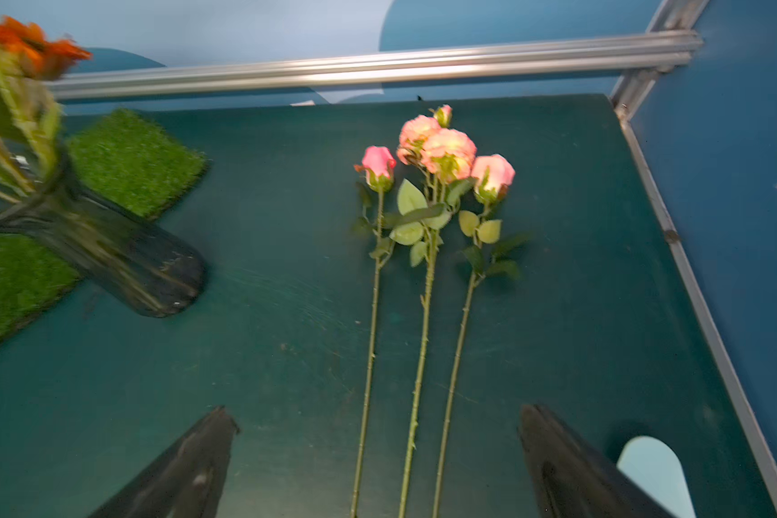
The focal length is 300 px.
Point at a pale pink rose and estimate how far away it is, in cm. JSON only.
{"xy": [447, 149], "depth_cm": 41.2}
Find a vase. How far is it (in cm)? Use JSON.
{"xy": [119, 250], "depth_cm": 33.7}
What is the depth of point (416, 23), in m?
0.444
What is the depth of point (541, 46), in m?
0.441
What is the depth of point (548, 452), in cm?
8.3
